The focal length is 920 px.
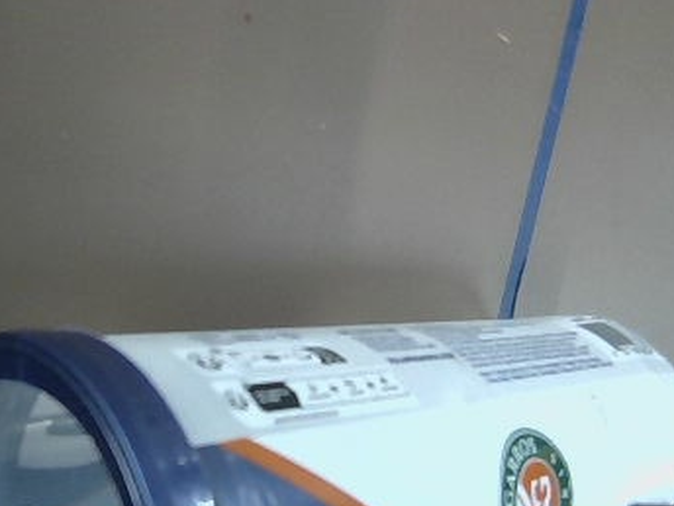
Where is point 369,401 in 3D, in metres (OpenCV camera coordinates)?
(0.005, 0.025, 0.157)

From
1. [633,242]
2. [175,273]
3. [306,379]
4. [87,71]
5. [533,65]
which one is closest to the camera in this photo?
[306,379]

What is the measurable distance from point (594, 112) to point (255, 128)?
0.529 ft

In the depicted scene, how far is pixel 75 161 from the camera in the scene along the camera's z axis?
0.579 feet

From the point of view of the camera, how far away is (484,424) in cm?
17.6

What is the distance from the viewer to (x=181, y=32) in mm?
188

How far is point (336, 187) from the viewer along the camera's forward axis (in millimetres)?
236

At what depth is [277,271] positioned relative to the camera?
227mm

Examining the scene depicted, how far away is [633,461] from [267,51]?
5.04 inches

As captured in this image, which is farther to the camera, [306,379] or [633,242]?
[633,242]

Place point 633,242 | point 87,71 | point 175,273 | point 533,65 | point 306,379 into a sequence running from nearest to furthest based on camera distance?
point 306,379, point 87,71, point 175,273, point 533,65, point 633,242

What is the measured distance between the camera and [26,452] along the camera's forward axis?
6.39 inches

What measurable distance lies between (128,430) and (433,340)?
0.284 feet

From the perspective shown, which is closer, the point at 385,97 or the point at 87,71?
the point at 87,71

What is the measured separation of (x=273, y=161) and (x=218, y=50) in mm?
31

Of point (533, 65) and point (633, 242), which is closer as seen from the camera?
point (533, 65)

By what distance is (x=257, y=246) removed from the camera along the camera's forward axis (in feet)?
0.721

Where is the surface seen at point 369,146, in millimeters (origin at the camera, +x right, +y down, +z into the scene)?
(8, -28, 242)

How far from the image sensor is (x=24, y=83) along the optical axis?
0.540 feet

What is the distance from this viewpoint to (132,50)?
180 mm

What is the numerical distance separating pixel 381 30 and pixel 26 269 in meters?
0.110

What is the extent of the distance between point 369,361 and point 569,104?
0.582ft

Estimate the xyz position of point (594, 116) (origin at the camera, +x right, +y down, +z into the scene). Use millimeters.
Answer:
(89, -47, 329)
